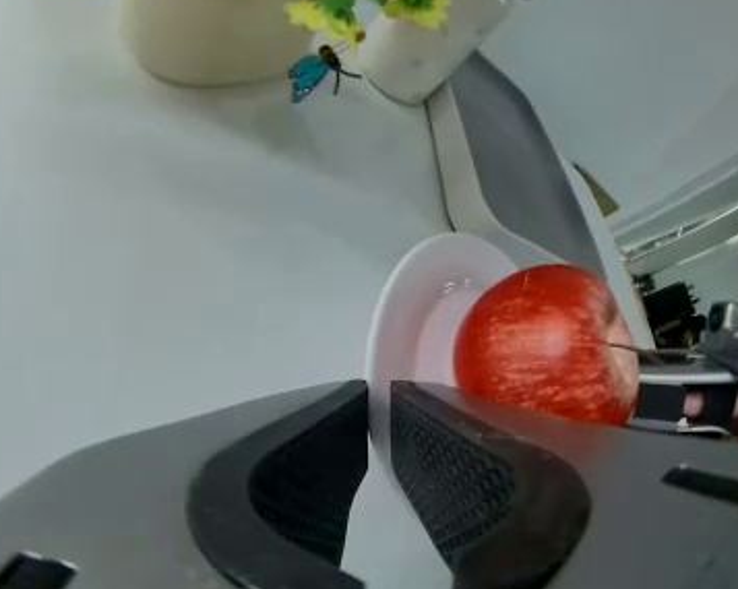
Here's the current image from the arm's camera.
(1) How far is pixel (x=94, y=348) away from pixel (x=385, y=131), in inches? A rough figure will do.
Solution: The Euclidean distance from pixel (x=94, y=348) to pixel (x=385, y=131) measures 9 in.
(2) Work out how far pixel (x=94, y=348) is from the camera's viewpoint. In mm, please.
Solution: Looking through the camera, pixel (x=94, y=348) is about 85 mm away.
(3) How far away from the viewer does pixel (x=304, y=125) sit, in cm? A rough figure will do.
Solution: The range from the camera to pixel (x=304, y=125) is 17 cm.
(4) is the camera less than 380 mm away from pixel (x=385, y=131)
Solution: yep
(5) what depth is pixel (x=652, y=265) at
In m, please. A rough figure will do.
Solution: In camera coordinates, pixel (x=652, y=265) has a depth of 3.14 m.
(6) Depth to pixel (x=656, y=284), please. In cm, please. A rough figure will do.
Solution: The depth of pixel (x=656, y=284) is 344 cm.
